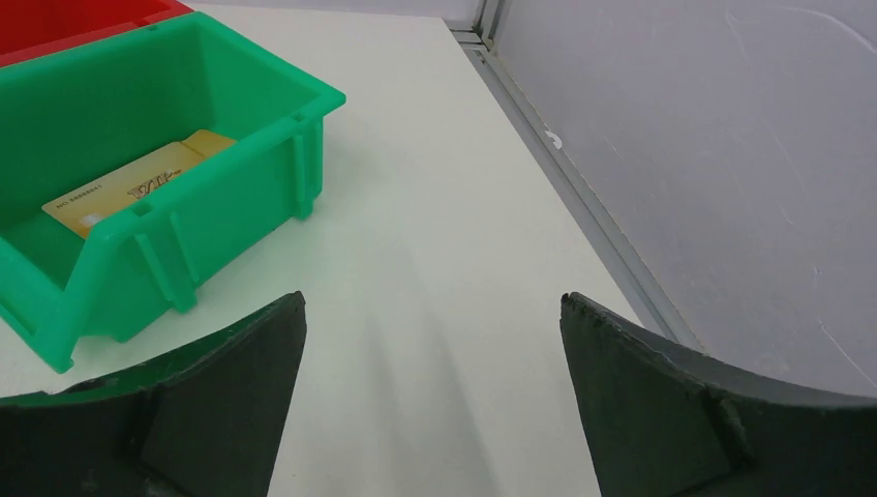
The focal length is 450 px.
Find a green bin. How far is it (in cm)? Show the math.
Location: (101, 100)
Edge pixels: (122, 34), (196, 287)
Size in pixels = sqrt((196 - 122)^2 + (287 - 34)^2) = 264 px
True size ≈ 14.5 cm
Distance from the camera = focal length * true size / size in pixels = 450 * 14.5 / 264 = 24.7 cm
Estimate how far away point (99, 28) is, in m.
0.31
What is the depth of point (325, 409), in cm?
21.9
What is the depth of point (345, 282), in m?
0.27
